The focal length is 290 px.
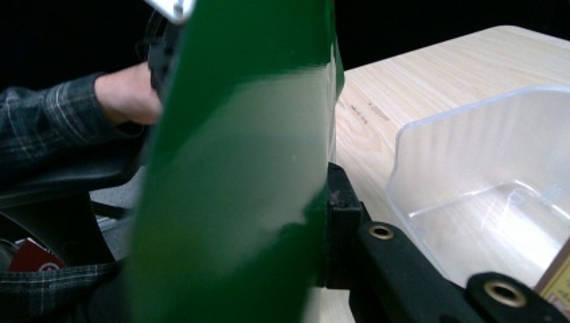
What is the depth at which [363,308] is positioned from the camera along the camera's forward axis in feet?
0.228

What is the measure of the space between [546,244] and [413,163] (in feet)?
0.368

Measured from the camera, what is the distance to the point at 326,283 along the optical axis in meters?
0.080

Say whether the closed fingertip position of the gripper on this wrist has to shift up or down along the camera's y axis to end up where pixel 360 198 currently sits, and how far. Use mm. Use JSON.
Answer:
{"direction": "down", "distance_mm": 30}

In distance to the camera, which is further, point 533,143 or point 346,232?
point 533,143

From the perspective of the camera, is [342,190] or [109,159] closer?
[342,190]

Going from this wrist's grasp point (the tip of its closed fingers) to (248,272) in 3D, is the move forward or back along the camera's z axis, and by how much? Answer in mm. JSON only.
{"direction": "back", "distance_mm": 53}

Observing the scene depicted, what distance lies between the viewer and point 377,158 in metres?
0.324

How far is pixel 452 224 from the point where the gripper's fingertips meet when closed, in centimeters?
19.3

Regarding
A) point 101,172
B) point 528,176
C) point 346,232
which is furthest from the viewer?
point 101,172

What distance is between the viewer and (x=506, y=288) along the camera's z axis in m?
0.054

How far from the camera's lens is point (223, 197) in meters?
0.054

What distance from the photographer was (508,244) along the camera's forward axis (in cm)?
22.2

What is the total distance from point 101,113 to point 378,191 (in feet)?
0.960

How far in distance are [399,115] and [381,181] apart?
12.3 cm

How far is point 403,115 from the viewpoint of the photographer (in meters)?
0.374

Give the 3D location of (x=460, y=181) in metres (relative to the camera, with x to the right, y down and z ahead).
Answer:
(0.156, 0.017, 0.258)

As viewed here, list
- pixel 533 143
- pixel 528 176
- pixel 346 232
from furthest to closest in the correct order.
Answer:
pixel 528 176, pixel 533 143, pixel 346 232

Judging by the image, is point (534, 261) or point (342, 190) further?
point (534, 261)

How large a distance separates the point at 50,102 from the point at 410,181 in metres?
0.355

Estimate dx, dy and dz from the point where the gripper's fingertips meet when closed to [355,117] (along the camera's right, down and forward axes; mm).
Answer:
(86, -65, 278)

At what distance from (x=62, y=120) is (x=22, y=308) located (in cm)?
20.2

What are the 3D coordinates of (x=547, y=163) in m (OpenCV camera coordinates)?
(0.220, 0.002, 0.242)

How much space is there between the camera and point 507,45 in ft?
1.497

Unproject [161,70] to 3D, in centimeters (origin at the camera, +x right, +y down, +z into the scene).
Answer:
(-9.7, -7.2, 23.1)

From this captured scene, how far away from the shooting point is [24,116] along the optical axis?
29.7cm

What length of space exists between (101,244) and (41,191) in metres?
0.139
